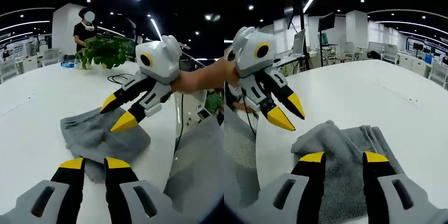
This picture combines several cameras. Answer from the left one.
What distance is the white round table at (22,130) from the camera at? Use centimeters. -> Somewhere near 20.4 centimeters.
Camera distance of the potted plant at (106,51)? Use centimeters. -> About 56.1 centimeters.
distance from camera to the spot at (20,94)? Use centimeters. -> The camera is 34.1 centimeters from the spot at (20,94).
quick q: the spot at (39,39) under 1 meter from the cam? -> no
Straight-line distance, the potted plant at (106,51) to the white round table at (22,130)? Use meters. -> I'd say 0.624 meters.
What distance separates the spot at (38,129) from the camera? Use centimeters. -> Roughly 23.0 centimeters.
